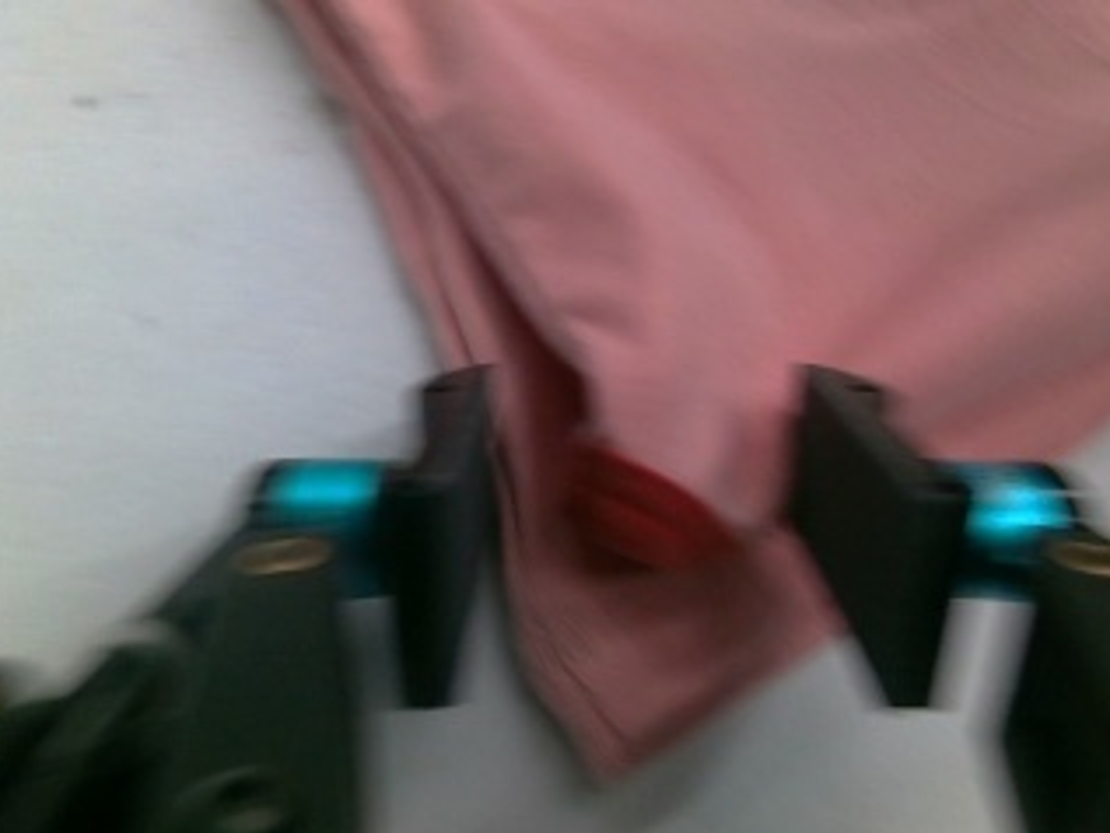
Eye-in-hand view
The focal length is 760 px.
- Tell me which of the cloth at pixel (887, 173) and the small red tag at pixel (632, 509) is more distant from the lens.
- the cloth
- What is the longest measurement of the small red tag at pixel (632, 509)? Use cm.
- It's about 2.2 cm long.
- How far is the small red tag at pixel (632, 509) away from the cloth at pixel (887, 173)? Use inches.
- The distance is about 4.5 in.
